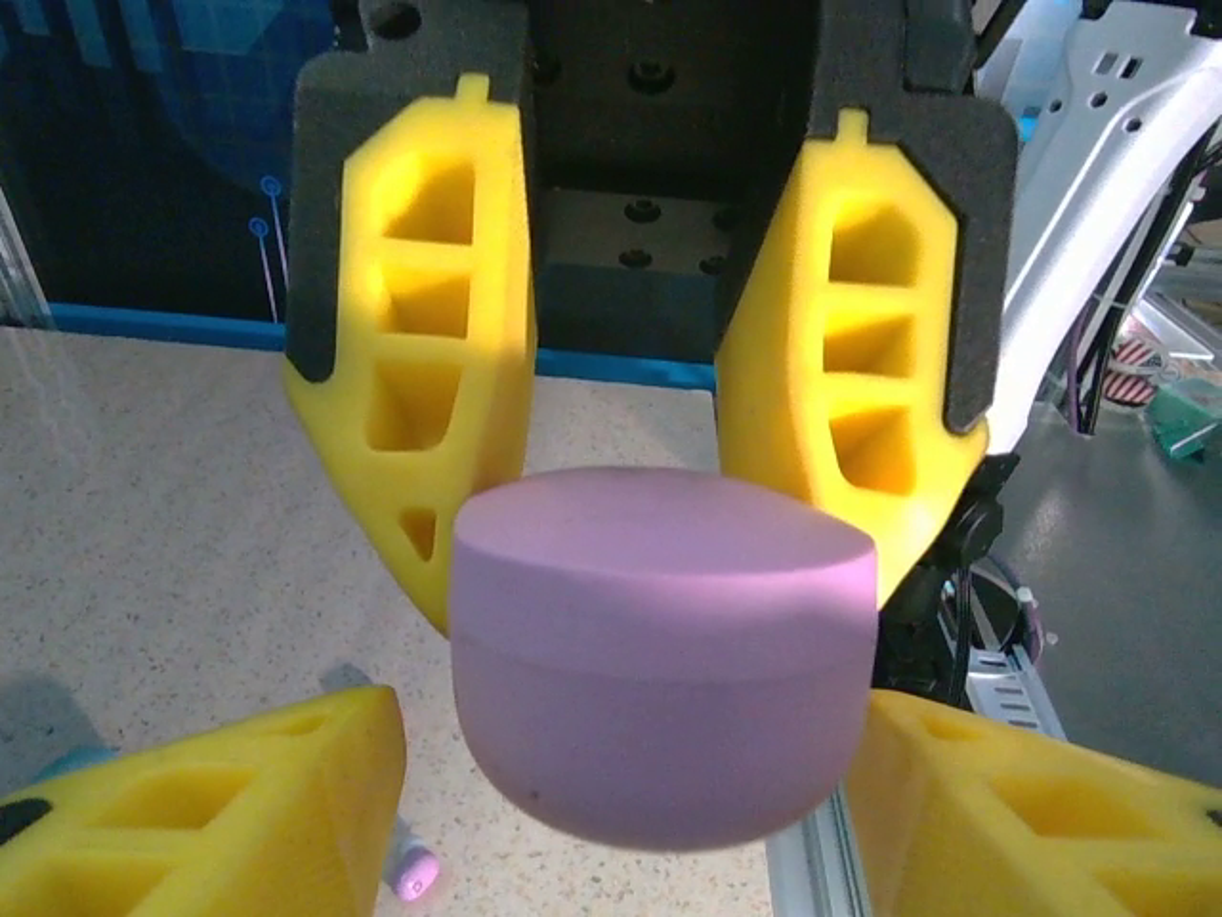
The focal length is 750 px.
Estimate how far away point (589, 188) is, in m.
0.128
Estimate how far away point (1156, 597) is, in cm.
51.5
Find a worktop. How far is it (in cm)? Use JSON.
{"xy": [172, 497], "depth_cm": 51.0}
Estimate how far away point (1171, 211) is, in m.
0.598
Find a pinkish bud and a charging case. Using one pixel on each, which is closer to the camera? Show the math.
Pinkish bud: at (411, 875), depth ≈ 31.4 cm
Charging case: at (659, 707), depth ≈ 5.2 cm
Depths: 5.2 < 31.4
Closer to the camera: charging case
